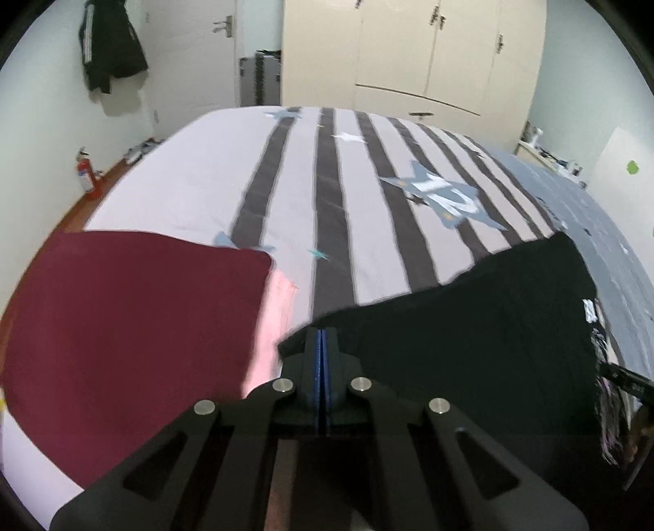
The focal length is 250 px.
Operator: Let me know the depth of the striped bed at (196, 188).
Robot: 32.0 cm
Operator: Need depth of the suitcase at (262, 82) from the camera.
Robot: 112.8 cm
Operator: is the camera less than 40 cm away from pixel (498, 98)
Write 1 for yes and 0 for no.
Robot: 0
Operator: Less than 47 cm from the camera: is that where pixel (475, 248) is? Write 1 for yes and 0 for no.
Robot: 1
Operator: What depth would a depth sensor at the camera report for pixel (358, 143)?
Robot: 46.7 cm
